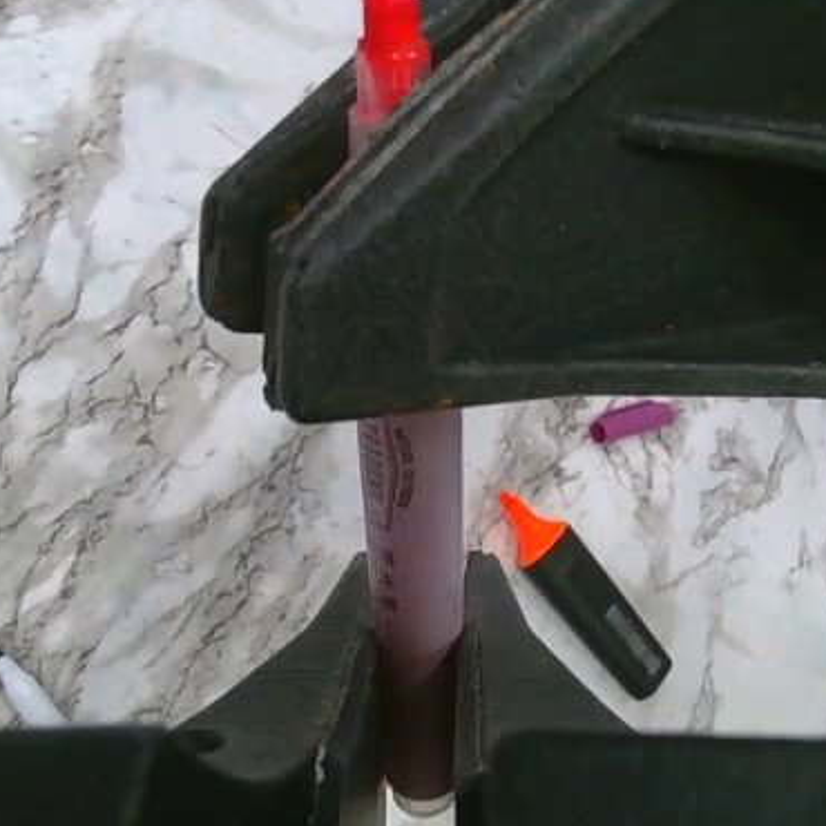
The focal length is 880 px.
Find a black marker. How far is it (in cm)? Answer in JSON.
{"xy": [556, 559], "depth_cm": 33.4}
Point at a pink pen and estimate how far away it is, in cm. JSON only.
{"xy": [411, 454], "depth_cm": 9.0}
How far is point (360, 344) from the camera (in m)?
0.069
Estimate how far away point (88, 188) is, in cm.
30.3
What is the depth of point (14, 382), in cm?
27.3
